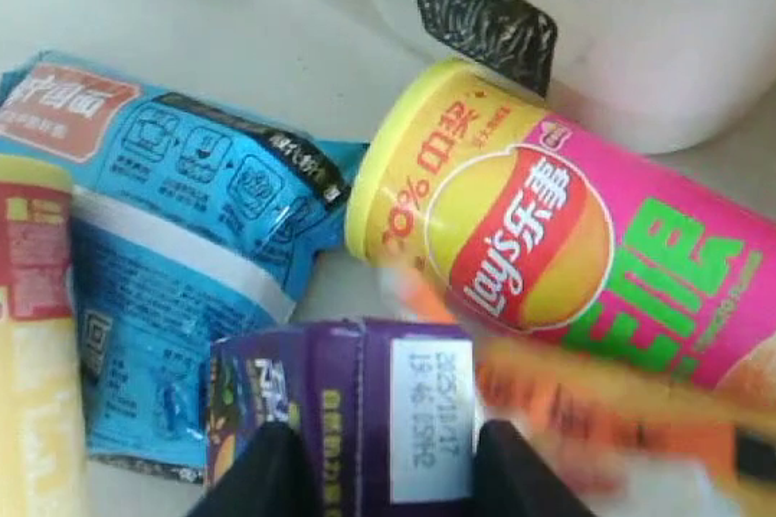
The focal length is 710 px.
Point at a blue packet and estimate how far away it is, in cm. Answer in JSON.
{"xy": [208, 205], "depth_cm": 22.3}
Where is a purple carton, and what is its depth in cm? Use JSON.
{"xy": [376, 393], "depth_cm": 10.0}
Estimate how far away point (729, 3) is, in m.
0.14
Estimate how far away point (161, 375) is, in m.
0.21
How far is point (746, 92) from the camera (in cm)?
19.9
